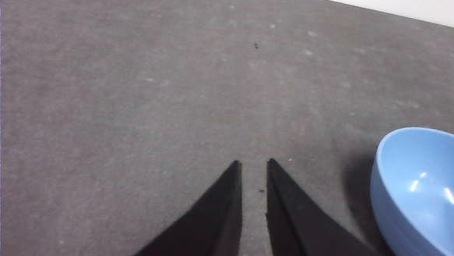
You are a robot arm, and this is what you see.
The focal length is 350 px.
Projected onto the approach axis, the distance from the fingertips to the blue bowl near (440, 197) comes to 5.4 in.
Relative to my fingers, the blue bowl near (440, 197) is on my right.
